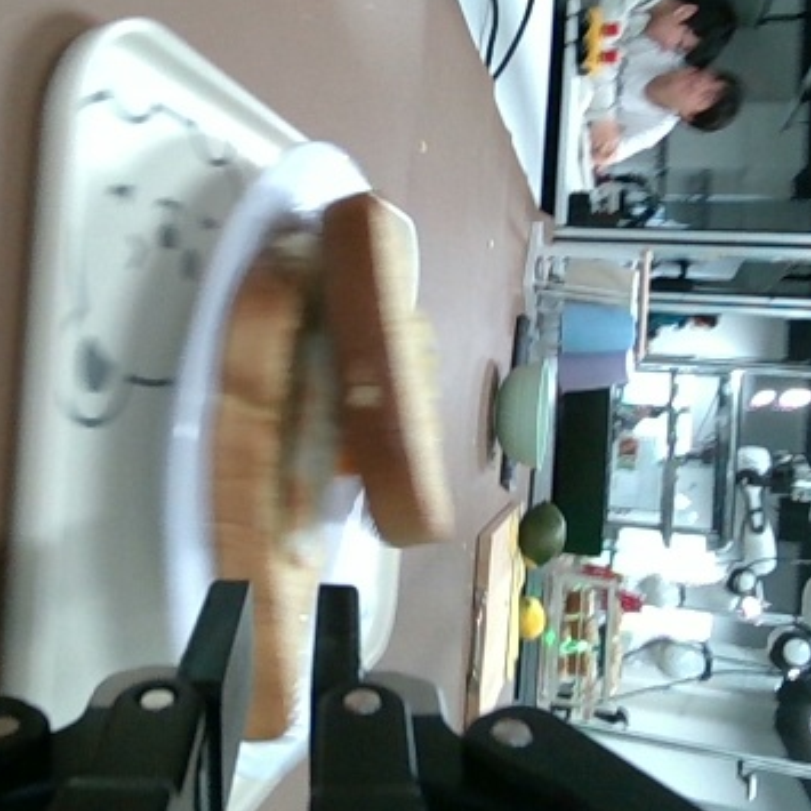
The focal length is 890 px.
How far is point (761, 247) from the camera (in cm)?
142.9
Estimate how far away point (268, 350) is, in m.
0.251
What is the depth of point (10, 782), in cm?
10.6
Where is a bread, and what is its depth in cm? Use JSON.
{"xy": [382, 339], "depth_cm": 25.0}
